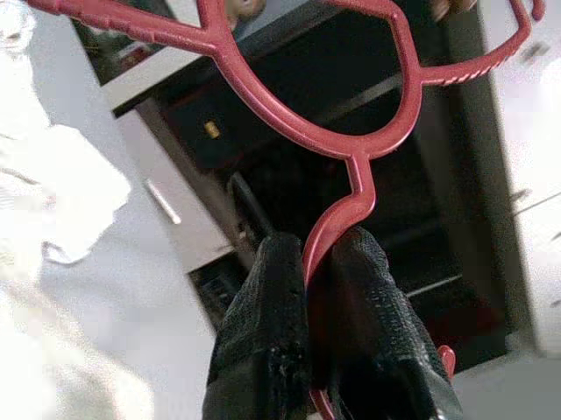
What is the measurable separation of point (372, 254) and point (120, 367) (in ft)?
0.98

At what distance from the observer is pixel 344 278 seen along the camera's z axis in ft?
0.24

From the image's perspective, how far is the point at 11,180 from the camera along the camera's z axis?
0.28 meters

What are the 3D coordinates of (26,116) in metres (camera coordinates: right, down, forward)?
(-0.228, -0.080, 0.314)

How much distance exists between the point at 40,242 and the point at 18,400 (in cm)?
14.0

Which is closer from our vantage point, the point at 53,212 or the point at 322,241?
the point at 322,241

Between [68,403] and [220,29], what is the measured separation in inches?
9.15

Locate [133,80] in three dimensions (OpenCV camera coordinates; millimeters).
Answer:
(-431, -367, 1023)

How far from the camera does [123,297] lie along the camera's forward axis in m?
0.37

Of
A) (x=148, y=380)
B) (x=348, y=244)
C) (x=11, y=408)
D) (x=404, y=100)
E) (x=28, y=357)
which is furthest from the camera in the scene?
(x=148, y=380)

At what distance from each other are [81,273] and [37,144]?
12.5 centimetres

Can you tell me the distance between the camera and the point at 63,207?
330 millimetres

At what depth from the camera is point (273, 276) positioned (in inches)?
2.73

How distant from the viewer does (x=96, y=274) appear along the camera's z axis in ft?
1.15

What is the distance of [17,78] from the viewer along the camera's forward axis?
311 mm

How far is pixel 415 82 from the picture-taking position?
117mm

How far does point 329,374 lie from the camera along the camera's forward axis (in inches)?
2.84

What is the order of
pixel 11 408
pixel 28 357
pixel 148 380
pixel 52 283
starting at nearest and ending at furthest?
1. pixel 11 408
2. pixel 28 357
3. pixel 52 283
4. pixel 148 380

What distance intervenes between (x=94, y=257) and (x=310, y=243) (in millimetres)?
342

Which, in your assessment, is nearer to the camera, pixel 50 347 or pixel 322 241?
pixel 322 241

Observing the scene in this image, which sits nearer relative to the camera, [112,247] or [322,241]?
[322,241]

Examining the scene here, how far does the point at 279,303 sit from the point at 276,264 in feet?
0.03

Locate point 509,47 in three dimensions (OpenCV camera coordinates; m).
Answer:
(0.088, -0.061, 0.135)
